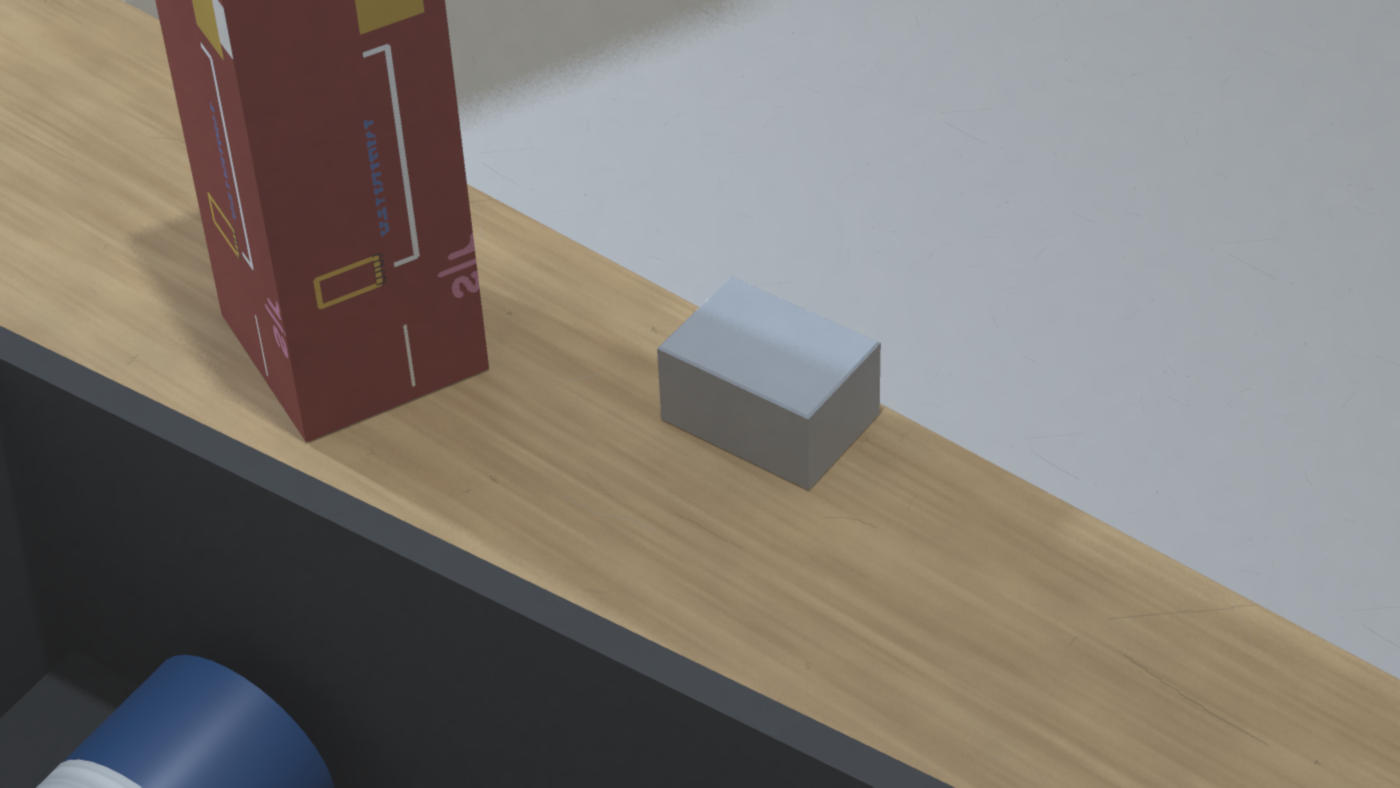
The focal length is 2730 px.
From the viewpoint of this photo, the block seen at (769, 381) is 81 centimetres away.
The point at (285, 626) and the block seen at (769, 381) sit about 18 centimetres from each other.
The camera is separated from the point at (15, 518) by 73 centimetres.
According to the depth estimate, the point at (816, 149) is 234 centimetres from the camera.
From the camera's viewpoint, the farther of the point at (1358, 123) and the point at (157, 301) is the point at (1358, 123).
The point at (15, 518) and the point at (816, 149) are 165 centimetres apart.
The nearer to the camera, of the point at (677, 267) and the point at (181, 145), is the point at (181, 145).
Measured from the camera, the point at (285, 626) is 70 centimetres away.
